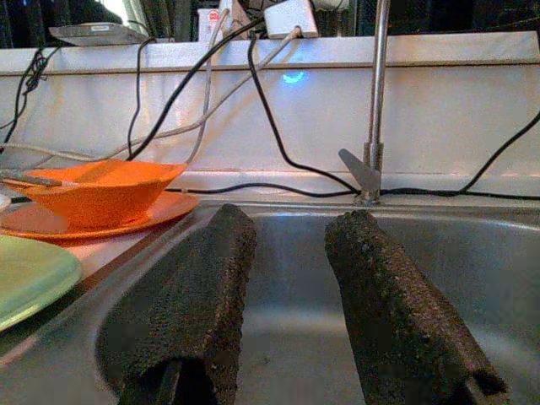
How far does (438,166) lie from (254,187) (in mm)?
286

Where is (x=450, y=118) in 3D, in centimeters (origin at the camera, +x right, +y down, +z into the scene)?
(26.5, -11.7, 49.4)

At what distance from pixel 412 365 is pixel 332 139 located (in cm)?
48.0

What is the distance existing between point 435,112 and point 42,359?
0.53 metres

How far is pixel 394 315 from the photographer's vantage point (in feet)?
0.21

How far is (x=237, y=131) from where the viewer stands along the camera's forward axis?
1.748 feet

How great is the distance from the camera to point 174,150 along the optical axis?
549mm

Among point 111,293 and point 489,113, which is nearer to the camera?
point 111,293

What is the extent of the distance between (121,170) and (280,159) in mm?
238

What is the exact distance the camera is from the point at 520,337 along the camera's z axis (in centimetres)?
40.2

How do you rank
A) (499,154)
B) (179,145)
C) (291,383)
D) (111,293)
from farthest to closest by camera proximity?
(179,145)
(499,154)
(291,383)
(111,293)

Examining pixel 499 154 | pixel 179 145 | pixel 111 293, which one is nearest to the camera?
pixel 111 293

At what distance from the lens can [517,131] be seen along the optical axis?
486mm

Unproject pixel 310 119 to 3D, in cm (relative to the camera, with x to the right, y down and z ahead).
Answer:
(6.1, -12.0, 51.6)

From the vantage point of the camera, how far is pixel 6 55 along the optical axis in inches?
21.49

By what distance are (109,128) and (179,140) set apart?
4.88 inches

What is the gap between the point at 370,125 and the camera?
462mm

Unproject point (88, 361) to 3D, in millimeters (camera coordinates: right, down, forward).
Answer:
(-96, 87, 177)

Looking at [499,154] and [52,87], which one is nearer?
[499,154]

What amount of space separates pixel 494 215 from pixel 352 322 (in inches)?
17.29

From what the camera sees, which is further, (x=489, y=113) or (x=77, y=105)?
(x=77, y=105)

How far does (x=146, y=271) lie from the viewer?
298mm

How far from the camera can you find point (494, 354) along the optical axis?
0.41 metres
